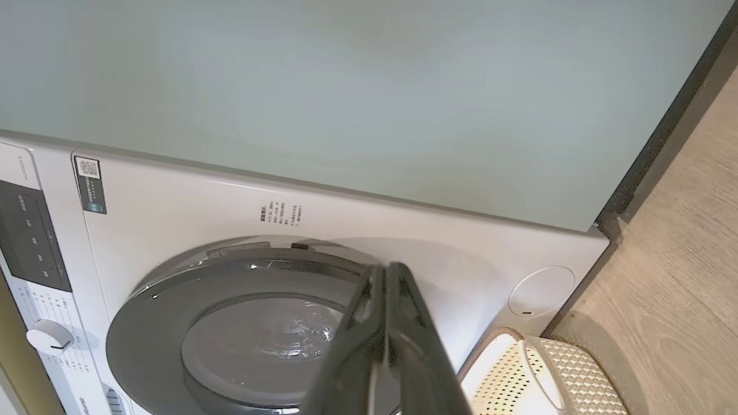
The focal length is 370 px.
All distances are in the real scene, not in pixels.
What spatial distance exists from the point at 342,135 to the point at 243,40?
0.396 ft

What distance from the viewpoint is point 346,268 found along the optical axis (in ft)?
1.420

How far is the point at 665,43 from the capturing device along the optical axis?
1.191 feet

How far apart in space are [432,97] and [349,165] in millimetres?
112

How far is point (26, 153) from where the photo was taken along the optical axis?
0.357 meters

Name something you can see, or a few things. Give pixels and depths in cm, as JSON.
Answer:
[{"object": "closed door", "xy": [251, 340], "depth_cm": 55.0}, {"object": "basket", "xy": [583, 414], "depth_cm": 40.9}, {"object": "control panel", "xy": [22, 230], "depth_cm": 40.6}]

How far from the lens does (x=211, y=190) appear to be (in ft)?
1.284

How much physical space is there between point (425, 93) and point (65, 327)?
56.2 centimetres

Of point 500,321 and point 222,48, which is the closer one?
point 222,48

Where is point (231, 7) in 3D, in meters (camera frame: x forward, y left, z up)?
(0.311, 0.115, 0.167)

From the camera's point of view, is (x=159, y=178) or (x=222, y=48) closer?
(x=222, y=48)

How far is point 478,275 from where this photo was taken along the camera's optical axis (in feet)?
1.652

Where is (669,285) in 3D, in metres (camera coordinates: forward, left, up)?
(0.433, -0.391, -0.101)

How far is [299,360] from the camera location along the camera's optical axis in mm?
588

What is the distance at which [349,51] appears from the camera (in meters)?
0.338

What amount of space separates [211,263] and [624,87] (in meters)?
0.495

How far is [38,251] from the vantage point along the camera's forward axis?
42.1cm

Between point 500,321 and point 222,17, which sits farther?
point 500,321
